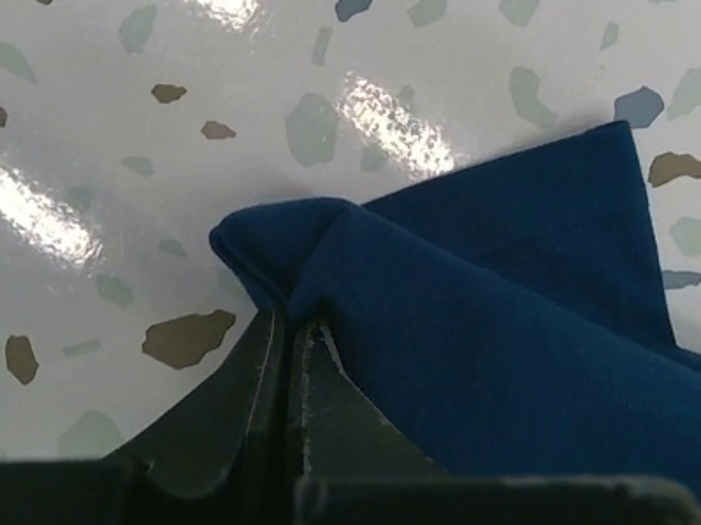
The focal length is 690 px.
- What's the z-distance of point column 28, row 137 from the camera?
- 17.5 cm.
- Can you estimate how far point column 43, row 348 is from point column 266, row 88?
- 9.4 cm.
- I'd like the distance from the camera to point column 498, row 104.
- 19.2 cm.
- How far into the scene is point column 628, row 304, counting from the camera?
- 20.7 cm.
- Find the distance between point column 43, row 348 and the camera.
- 18.6 cm.
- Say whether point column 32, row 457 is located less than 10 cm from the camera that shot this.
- No.
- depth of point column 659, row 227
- 20.7 cm.
